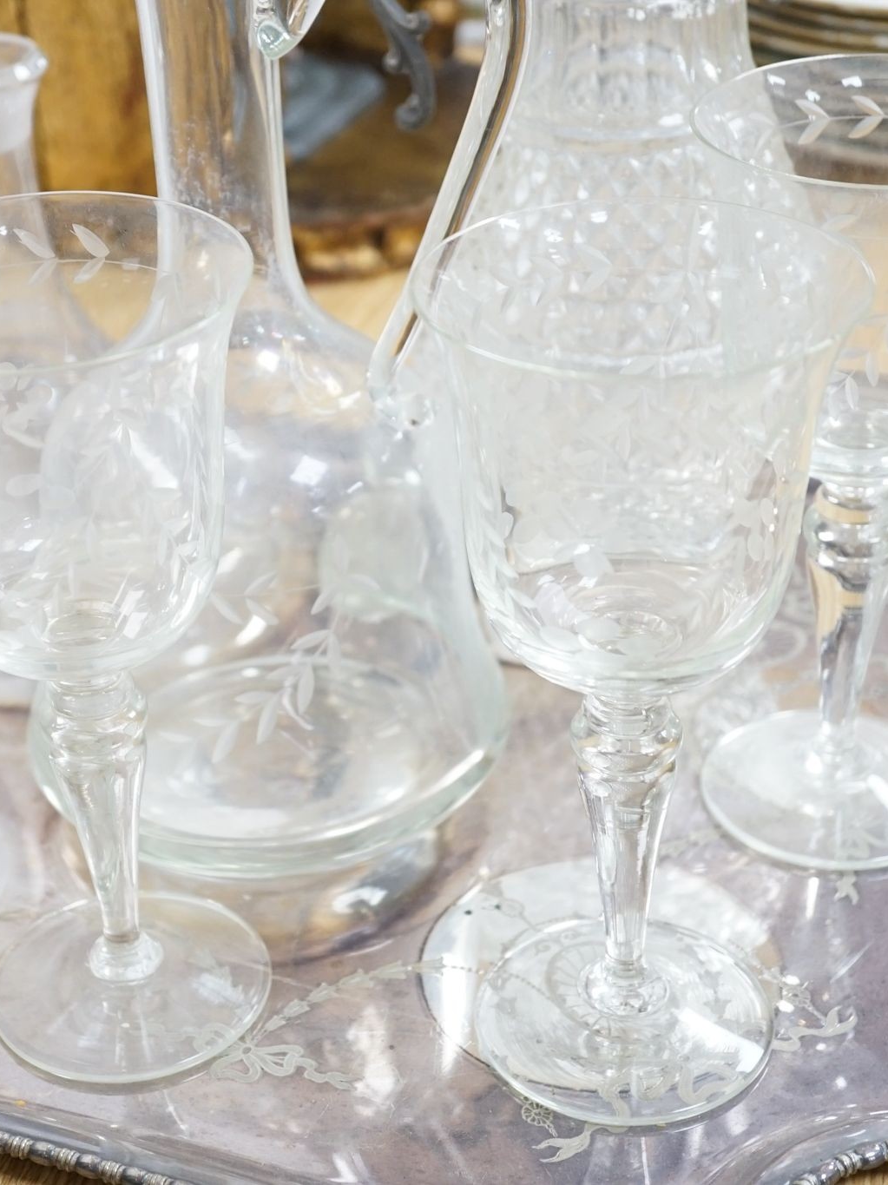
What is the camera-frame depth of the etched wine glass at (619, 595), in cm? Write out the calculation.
Opposite edges: (654, 199), (532, 1101)
Actual size across the view ≈ 23.1 cm
Size in pixels = sqrt((654 - 532)^2 + (1101 - 199)^2) = 910 px
Focal length ≈ 1820 px
Depth = focal length * actual size / size in pixels = 1820 * 23.1 / 910 = 46.2 cm
